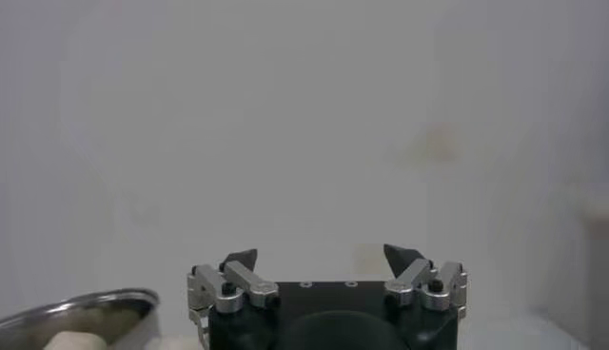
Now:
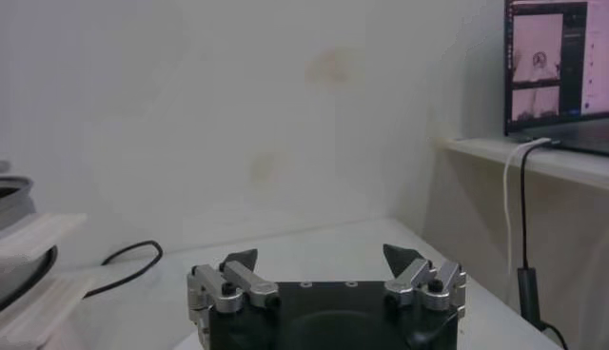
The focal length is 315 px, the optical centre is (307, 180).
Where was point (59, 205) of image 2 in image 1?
[184, 299]
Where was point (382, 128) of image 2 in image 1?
[505, 203]
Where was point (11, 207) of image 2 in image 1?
[140, 335]
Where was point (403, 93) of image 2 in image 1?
[527, 160]
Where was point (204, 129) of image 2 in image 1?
[307, 221]
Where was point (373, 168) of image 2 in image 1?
[500, 251]
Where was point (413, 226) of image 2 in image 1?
[572, 325]
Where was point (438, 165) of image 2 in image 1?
[594, 243]
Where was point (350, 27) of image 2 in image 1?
[450, 100]
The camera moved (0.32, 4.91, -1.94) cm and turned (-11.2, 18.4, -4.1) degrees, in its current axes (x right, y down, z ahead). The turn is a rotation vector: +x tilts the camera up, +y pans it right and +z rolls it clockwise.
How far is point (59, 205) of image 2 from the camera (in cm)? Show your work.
Match in image 1: (184, 299)
Lens distortion: small
With the camera's turn undone = (184, 299) rotated by (11.2, -18.4, 4.1) degrees = (49, 235)
Shift in y = 235 − 205 = 30 px
Pixels from centre = 235 − 180 = 55 px
Depth = (focal length × move down − pixels from centre × move ahead) ÷ shift = (315 × 4.91 − 55 × (-1.94)) ÷ 30 = (1546.65 − (-106.7)) ÷ 30 = 1653.35 ÷ 30 = 55.1 cm
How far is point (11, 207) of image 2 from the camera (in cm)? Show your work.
Match in image 1: (140, 335)
Lens distortion: small
With the camera's turn undone = (140, 335) rotated by (11.2, -18.4, 4.1) degrees = (-11, 276)
Shift in y = 276 − 207 = 69 px
Pixels from centre = 276 − 180 = 96 px
Depth = (focal length × move down − pixels from centre × move ahead) ÷ shift = (315 × 4.91 − 96 × (-1.94)) ÷ 69 = (1546.65 − (-186.24)) ÷ 69 = 1732.89 ÷ 69 = 25.1 cm
